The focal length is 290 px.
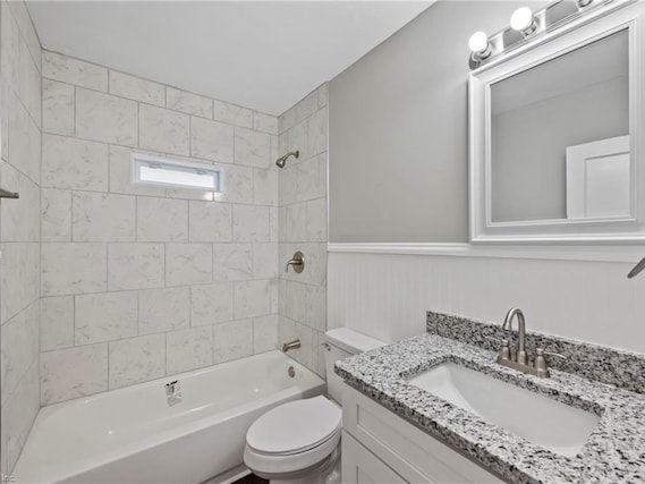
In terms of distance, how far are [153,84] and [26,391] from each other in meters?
1.93

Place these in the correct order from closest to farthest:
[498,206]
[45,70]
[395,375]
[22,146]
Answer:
[395,375]
[498,206]
[22,146]
[45,70]

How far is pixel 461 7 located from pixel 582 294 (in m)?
1.23

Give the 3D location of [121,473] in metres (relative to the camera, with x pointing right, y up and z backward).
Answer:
(-0.88, -1.02, -1.34)

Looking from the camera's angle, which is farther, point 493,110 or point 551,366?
point 493,110

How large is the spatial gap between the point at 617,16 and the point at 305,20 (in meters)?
1.24

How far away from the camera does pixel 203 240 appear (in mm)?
2270

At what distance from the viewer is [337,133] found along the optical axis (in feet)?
6.34

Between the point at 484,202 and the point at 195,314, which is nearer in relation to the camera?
the point at 484,202

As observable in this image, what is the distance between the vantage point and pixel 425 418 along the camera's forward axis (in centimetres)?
69

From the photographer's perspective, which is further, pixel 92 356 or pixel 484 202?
pixel 92 356

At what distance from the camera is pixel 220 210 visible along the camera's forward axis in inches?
91.9

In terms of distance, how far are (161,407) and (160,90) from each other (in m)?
2.18

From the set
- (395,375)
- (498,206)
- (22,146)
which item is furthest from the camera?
(22,146)

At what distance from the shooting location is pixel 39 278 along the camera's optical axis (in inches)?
68.9

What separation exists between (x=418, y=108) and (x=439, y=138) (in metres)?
0.21

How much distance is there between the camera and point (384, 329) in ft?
5.10

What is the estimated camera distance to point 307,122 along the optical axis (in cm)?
223

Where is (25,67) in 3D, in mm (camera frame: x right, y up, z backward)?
(-1405, 830, -1475)

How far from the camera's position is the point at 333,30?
154 centimetres

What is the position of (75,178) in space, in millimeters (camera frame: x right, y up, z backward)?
(-1487, 384, -1860)

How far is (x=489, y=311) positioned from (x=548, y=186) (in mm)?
498

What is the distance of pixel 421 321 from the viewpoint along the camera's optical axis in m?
1.37
